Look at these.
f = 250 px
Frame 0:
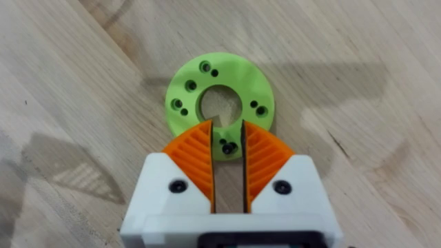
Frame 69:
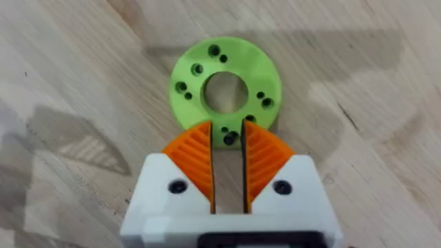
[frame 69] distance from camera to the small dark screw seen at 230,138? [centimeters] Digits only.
20.1
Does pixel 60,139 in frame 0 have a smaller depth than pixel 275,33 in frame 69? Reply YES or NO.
NO
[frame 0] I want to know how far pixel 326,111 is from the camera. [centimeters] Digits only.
21.7
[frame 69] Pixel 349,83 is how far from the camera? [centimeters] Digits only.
20.6
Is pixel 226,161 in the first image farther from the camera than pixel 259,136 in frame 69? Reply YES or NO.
YES
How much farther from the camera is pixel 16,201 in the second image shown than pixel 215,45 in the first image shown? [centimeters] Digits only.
4.3
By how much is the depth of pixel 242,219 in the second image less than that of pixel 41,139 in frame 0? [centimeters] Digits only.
12.5
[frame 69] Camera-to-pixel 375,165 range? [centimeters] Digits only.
22.2
